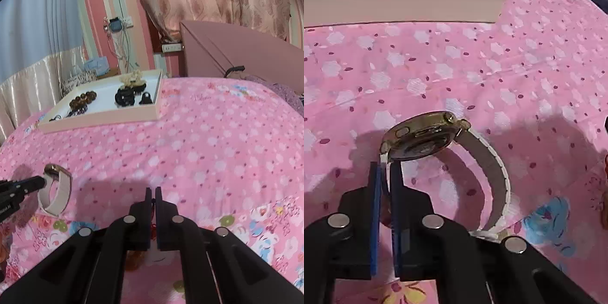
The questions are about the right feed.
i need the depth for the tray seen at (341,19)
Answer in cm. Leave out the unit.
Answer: 19.6
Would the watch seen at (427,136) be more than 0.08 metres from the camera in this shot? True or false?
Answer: true
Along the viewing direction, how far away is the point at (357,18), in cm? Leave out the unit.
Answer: 20.1
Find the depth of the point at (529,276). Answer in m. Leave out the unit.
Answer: 0.066
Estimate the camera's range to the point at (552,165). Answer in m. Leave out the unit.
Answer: 0.191
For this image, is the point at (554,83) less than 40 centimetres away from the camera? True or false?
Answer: true
